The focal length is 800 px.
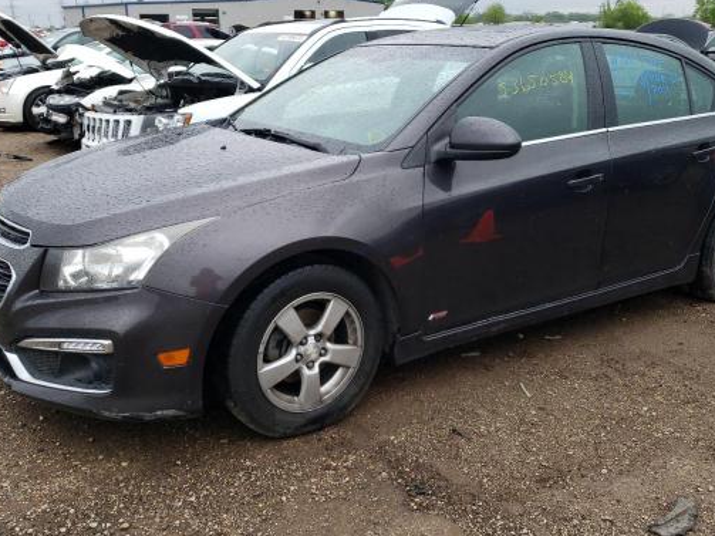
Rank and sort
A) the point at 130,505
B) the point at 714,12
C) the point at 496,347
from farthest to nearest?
the point at 714,12
the point at 496,347
the point at 130,505

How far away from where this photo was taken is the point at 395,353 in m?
3.39

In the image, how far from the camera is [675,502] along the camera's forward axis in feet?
9.18

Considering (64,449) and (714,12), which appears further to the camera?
(714,12)

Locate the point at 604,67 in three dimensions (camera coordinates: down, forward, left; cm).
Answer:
(-100, 394, -124)

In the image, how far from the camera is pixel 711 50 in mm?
12524

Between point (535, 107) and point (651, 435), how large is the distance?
61.6 inches

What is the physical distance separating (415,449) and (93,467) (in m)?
1.22

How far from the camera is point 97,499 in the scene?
2.84m

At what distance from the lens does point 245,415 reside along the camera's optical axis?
304cm

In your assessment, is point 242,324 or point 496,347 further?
point 496,347

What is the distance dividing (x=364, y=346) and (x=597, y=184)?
4.64 ft

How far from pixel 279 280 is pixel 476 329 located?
1052 mm

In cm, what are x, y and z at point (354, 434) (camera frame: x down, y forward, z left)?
(68, 326, 1)

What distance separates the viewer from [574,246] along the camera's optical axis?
3.77 meters

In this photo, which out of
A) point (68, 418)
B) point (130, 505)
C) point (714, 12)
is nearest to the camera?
point (130, 505)

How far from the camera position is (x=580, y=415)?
3415 millimetres

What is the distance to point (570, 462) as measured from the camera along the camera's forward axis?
10.0ft

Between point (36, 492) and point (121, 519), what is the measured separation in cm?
38

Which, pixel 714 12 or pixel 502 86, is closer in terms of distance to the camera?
pixel 502 86

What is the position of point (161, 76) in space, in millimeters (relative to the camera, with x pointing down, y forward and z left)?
(-1734, 7296, 1769)

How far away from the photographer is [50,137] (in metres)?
12.0

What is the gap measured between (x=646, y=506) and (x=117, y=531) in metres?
1.81
